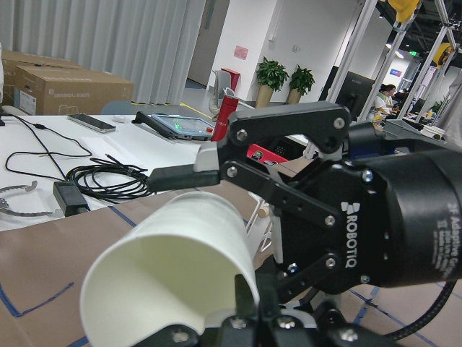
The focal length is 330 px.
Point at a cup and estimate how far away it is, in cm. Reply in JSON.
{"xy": [166, 275], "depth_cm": 19.4}
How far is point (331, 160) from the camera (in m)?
0.183
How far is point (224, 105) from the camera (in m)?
1.347
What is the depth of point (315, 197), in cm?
18.3
